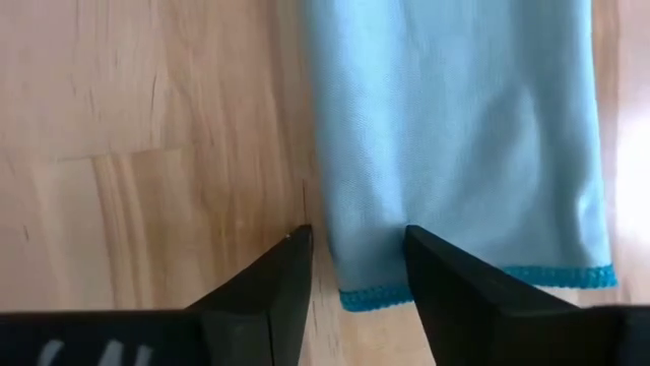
(1) What horizontal direction in the frame should the light blue towel located at (459, 147) be shifted so that it lines up with the gripper?
Solution: Left.
(2) Where the blue hem located at (378, 298) currently is, that's where the light blue towel located at (459, 147) should go; what's the move in the camera's left/right, up/down and forward/back directions?
Solution: Left by 1.1 inches, down by 2.0 inches, back by 0.1 inches.
